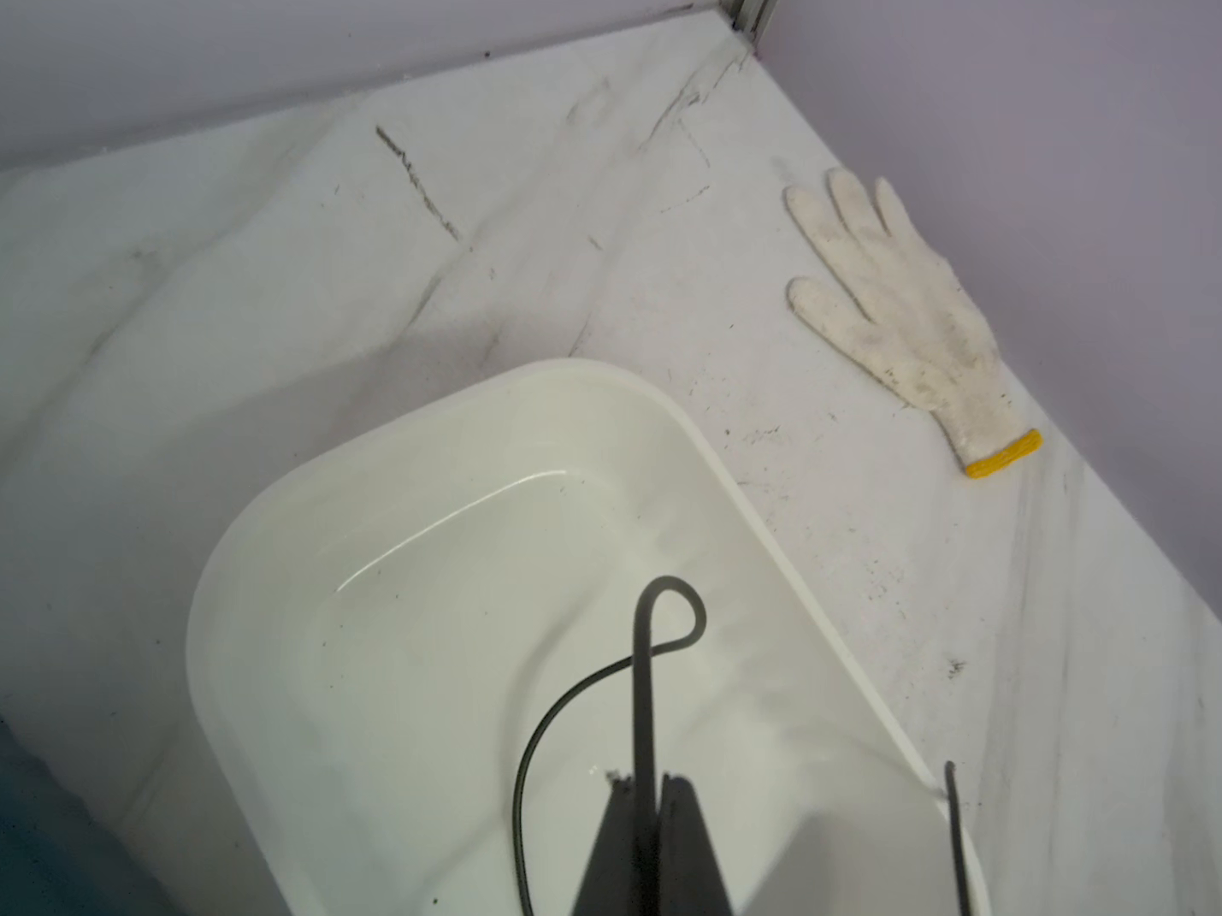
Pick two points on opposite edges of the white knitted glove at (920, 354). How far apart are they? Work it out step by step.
Actual span ~ 21.1 cm
Edges: (795, 186), (1004, 466)
Span in the image = sqrt((1004 - 795)**2 + (466 - 186)**2) = 349 px
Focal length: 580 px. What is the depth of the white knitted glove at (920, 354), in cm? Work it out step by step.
Depth = focal length * actual span / span in the image = 580 * 21.1 / 349 = 35.1 cm
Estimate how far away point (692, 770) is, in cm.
23.2
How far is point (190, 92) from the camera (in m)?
0.273
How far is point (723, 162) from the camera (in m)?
0.369
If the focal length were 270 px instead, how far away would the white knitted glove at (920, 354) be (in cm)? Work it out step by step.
Depth = focal length * actual span / span in the image = 270 * 21.1 / 349 = 16.3 cm
